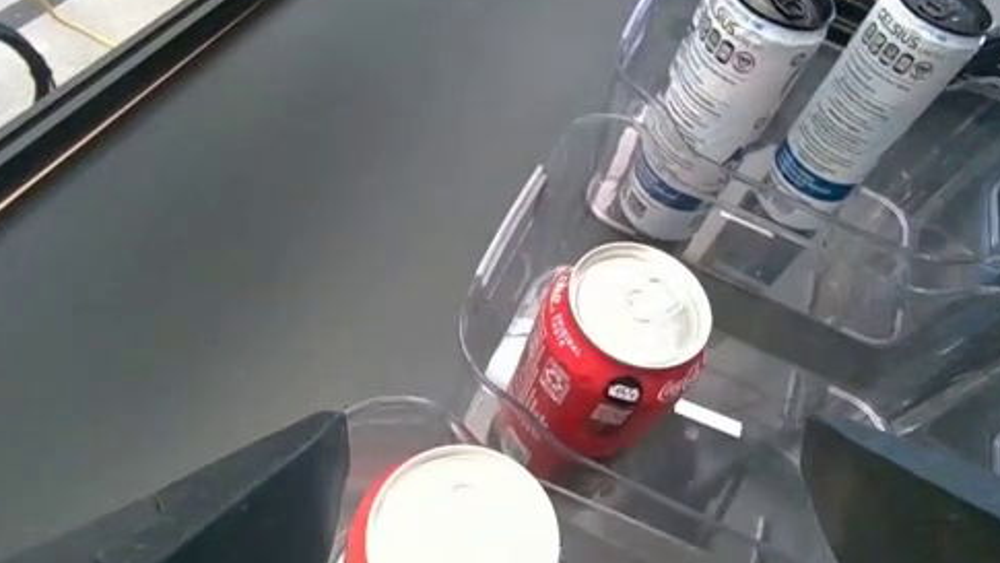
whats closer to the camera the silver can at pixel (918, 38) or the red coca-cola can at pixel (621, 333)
The red coca-cola can is closer.
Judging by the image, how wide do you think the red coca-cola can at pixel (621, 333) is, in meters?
About 0.060 meters across.
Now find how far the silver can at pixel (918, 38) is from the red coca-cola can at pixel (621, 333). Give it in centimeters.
26.1 centimeters or so.
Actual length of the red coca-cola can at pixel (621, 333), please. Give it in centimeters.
close to 8.4 centimeters
